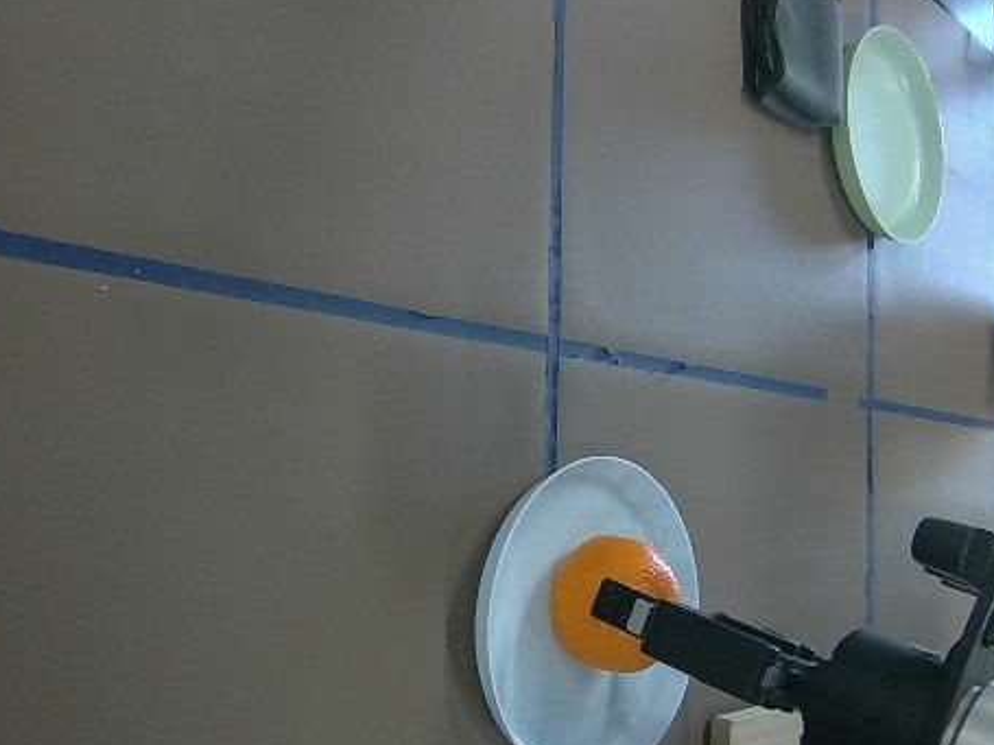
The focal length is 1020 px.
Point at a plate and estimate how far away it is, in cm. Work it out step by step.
Position in the image: (890, 154)
Edges: (886, 27), (886, 234)
Size in the image = 234 - 27 = 207 px
Real size ≈ 17.9 cm
Distance = focal length × real size / size in the image = 1020 × 17.9 / 207 = 88.2 cm
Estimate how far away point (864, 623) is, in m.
0.83
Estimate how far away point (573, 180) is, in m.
0.60
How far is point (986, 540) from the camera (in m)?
0.45
